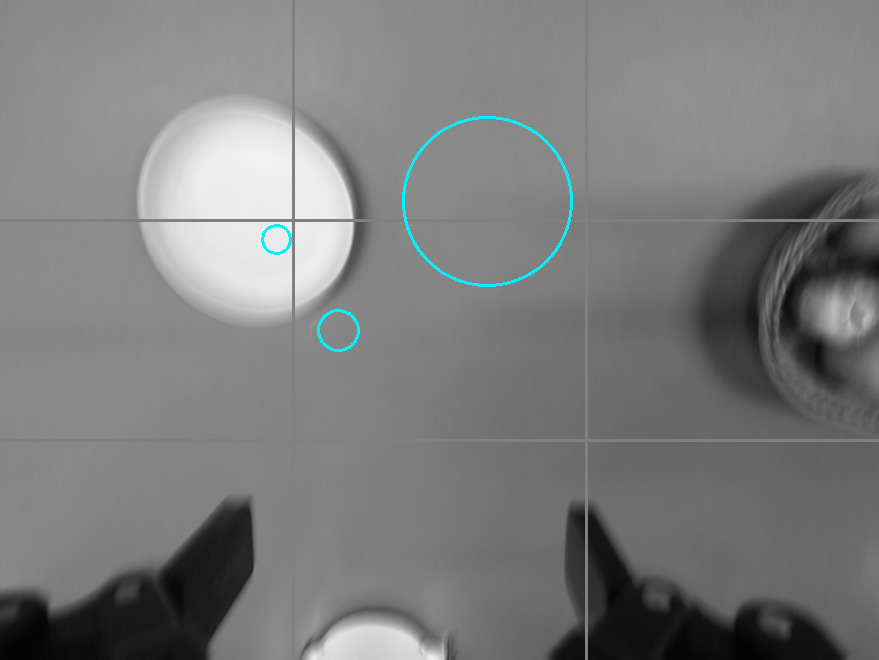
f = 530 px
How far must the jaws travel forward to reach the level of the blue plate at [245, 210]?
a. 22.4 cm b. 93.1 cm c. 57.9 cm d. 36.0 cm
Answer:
d. 36.0 cm
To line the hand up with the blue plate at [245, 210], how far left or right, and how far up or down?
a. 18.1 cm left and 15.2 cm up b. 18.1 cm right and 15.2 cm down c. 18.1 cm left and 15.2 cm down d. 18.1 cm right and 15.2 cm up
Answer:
a. 18.1 cm left and 15.2 cm up
